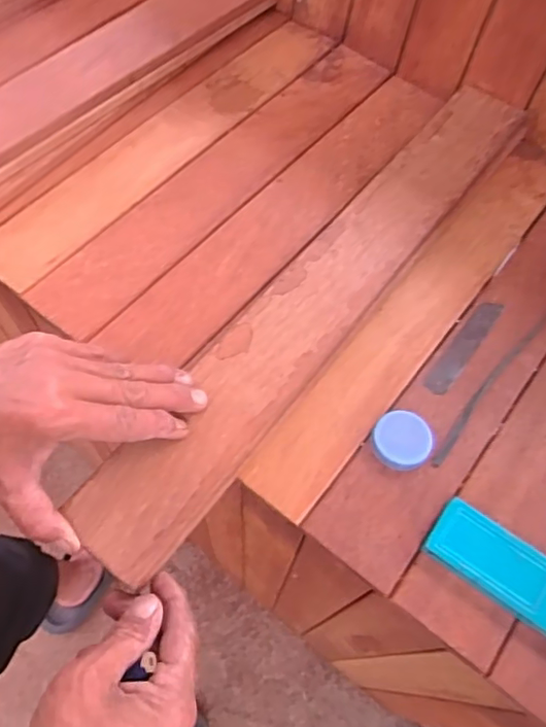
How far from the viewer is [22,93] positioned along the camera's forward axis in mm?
495

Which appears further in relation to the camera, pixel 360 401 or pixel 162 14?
pixel 162 14

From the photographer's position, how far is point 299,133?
53.5cm

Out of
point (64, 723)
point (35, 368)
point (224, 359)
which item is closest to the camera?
point (64, 723)

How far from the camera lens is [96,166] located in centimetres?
50.6

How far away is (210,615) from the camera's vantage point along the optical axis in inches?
43.45

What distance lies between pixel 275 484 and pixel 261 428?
0.039m

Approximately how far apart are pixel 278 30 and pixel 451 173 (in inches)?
10.49

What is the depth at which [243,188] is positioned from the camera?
19.67 inches

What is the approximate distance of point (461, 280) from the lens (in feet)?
1.520

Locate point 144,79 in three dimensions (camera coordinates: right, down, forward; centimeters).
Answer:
(-11.7, -25.8, 52.8)

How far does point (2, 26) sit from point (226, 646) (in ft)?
3.340

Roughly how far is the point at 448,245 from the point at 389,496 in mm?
217

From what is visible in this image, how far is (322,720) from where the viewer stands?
1039 millimetres

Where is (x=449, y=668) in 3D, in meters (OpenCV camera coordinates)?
(0.147, 0.254, 0.484)

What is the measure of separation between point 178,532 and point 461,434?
202mm

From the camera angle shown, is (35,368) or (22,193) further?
(22,193)

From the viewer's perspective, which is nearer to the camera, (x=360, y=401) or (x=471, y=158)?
(x=360, y=401)

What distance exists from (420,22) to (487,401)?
368mm

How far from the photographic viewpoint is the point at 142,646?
0.986 feet

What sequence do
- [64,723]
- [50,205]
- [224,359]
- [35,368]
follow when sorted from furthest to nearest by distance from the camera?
1. [50,205]
2. [224,359]
3. [35,368]
4. [64,723]

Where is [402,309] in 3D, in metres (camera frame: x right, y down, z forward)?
(0.099, -0.042, 0.446)

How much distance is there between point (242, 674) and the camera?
1066mm
